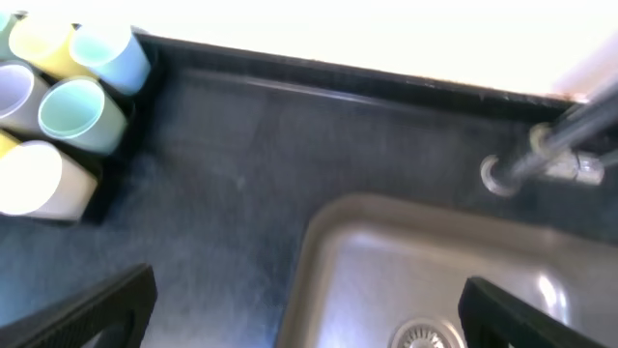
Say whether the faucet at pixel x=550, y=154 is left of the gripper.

No.

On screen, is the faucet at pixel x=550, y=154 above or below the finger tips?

Above.

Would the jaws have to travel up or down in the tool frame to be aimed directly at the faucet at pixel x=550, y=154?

Down.

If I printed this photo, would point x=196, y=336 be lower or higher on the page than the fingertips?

Lower.

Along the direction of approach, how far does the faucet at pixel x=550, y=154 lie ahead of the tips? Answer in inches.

8.0 inches.

